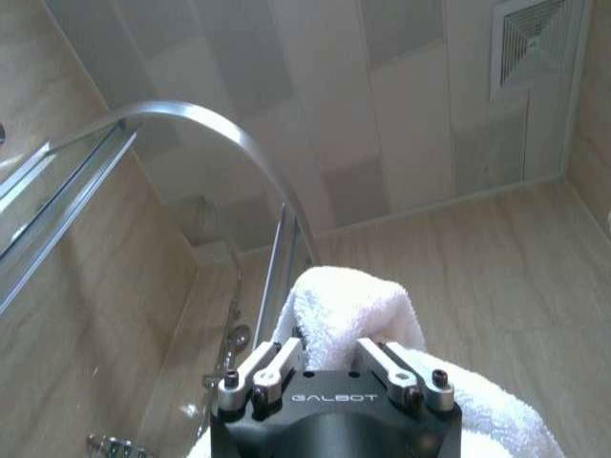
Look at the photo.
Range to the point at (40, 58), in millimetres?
roughly 1226 millimetres
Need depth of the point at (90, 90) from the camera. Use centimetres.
roughly 140.8 centimetres
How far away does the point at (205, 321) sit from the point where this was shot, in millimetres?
roughly 1668 millimetres
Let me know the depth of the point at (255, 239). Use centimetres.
roughly 180.5 centimetres
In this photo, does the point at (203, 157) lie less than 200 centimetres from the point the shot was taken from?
yes
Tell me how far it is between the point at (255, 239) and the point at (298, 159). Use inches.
roughly 19.1 inches
